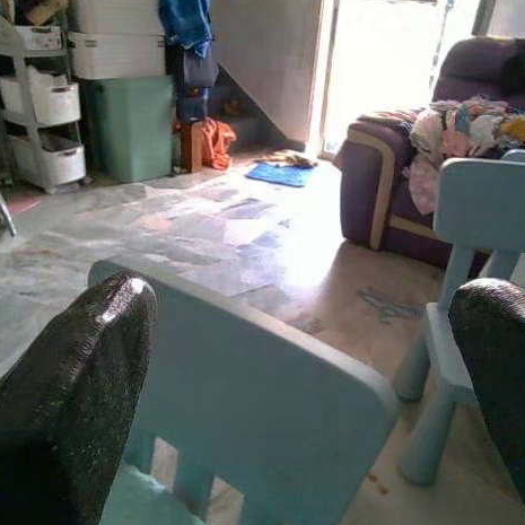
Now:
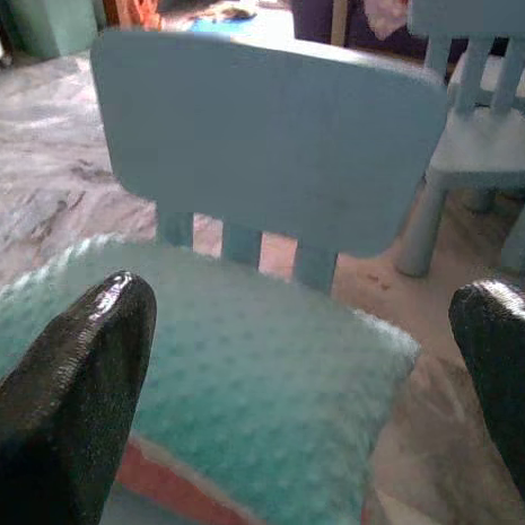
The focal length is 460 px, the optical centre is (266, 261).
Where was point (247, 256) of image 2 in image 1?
[197, 494]
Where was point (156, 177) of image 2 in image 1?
hidden
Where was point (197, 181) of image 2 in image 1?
[160, 406]
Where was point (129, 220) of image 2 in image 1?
hidden
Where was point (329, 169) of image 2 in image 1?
[277, 438]
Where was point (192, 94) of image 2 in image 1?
[165, 333]
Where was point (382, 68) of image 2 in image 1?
[331, 364]
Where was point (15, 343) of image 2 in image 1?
out of view
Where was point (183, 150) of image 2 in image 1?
[152, 376]
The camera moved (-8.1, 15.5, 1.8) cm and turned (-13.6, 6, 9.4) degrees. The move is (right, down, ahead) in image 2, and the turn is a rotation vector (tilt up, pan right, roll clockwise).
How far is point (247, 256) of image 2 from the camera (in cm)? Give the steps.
Match in image 1: (197, 494)
Lens distortion: small
With the camera's turn undone = (197, 494) rotated by (13.6, -6, -9.4) degrees = (183, 383)
Shift in y = 383 - 256 = 127 px
Pixels from centre = 383 - 261 = 122 px
Depth = (focal length * move down - pixels from centre * move ahead) / shift = (460 * 15.5 - 122 * 1.8) / 127 = (7130 - 219.6) / 127 = 6910.4 / 127 = 54.4 cm
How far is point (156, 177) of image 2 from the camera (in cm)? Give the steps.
Match in image 1: hidden, so can't triangulate
Depth by eye: about 54.9 cm
